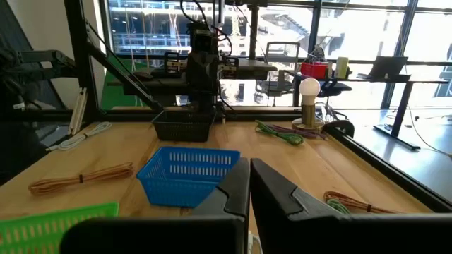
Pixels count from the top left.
- Up or down in the image: which way must the blue basket @ 187,163 move to reach the green basket @ 32,233?
= down
- To reach where the blue basket @ 187,163 sits, must the green basket @ 32,233 move closer to the camera or farther from the camera?
= farther
- Which horizontal direction in the frame leads the blue basket @ 187,163 to the green basket @ 32,233?
= left
